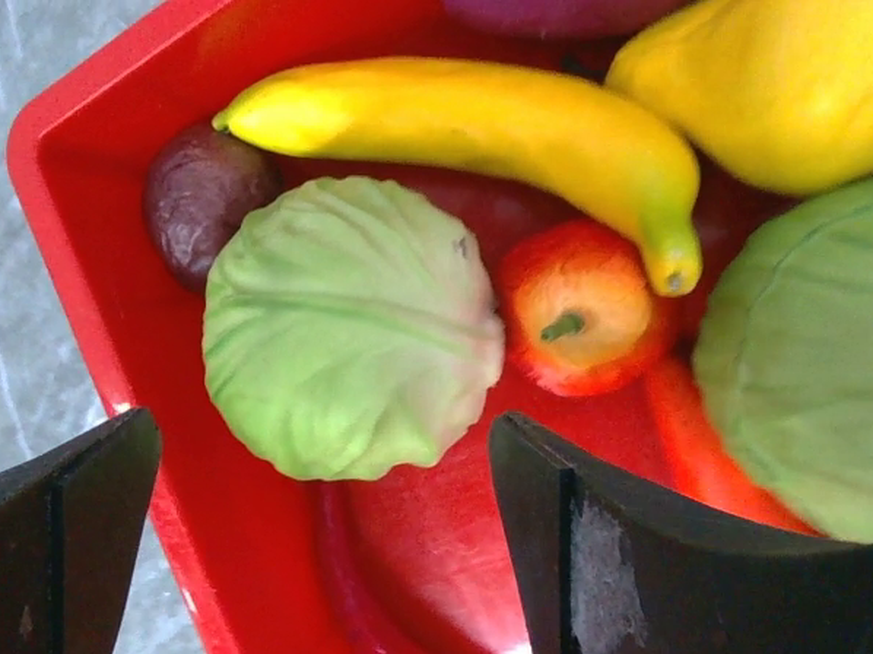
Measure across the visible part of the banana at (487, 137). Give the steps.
Real size ≈ 13.5 cm
Edges: (296, 67), (691, 212)
Size in pixels = √((691 − 296)² + (212 − 67)²) = 421 px
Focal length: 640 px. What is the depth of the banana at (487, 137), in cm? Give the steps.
Distance from the camera = focal length × real size ÷ size in pixels = 640 × 13.5 ÷ 421 = 20.5 cm
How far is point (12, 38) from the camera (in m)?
0.310
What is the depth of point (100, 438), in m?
0.120
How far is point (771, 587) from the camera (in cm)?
5.0
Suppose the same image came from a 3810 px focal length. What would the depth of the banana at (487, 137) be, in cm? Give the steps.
Distance from the camera = focal length × real size ÷ size in pixels = 3810 × 13.5 ÷ 421 = 122.2 cm
